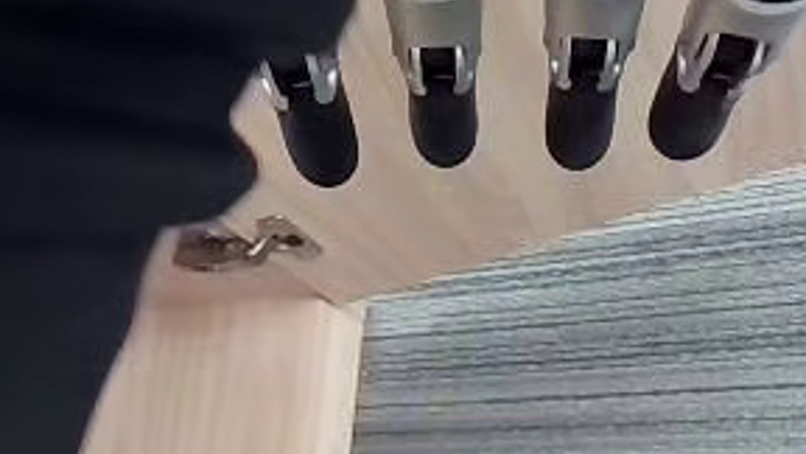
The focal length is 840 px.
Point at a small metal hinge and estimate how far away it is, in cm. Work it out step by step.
Pixel: (205, 248)
Opposite edges: (173, 256), (303, 235)
Apparent span = √((303 - 173)² + (256 - 235)²) = 132 px
True span ≈ 9.2 cm
Distance from the camera = focal length × true span / apparent span = 840 × 9.2 / 132 = 58.5 cm
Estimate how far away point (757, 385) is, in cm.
60.5
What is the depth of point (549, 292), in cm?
69.2
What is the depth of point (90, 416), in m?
0.07
